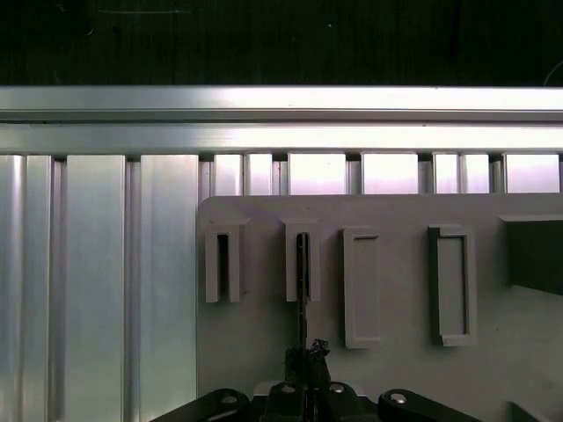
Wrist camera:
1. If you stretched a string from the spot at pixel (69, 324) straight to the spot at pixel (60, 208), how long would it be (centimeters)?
6.2
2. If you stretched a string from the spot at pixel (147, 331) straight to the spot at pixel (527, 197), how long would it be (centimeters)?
21.4
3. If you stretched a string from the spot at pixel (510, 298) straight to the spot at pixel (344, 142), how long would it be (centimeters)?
12.0
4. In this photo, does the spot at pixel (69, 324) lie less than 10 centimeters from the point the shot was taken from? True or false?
False.
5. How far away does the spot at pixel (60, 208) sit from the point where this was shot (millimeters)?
185
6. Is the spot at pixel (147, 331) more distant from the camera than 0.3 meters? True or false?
False.
